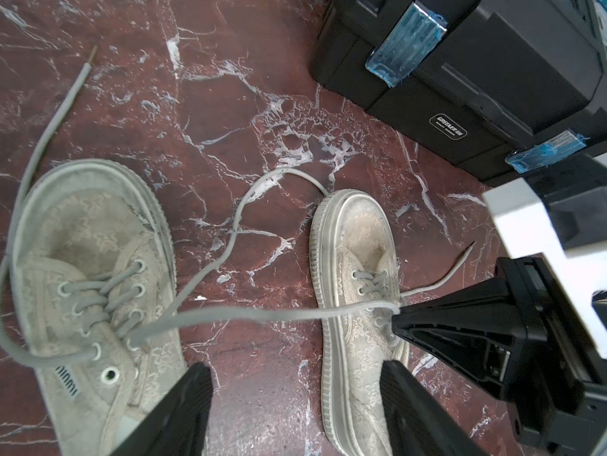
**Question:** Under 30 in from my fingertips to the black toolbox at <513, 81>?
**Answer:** Yes.

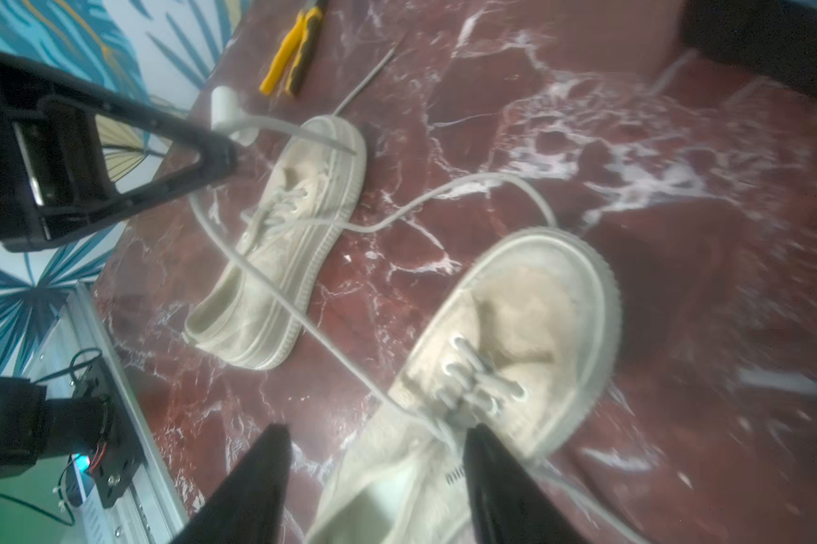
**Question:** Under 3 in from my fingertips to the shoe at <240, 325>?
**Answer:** No.

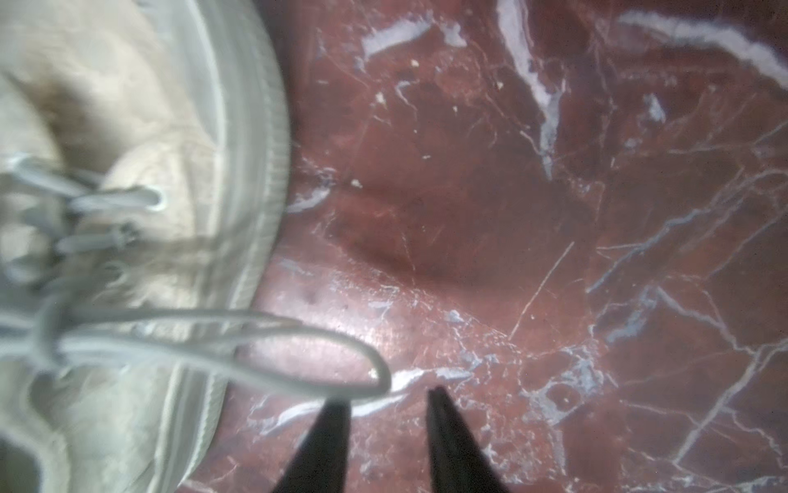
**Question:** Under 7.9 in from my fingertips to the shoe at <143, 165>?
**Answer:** Yes.

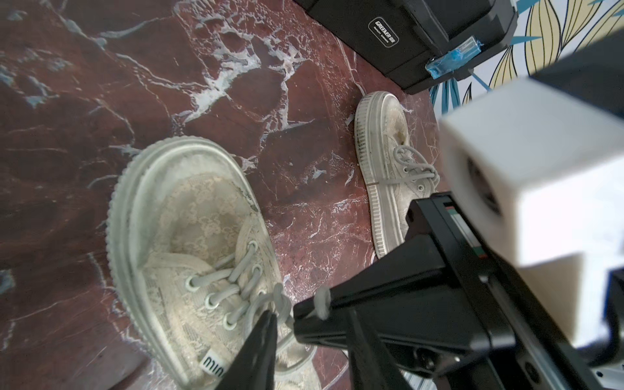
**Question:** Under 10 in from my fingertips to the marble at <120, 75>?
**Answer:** Yes.

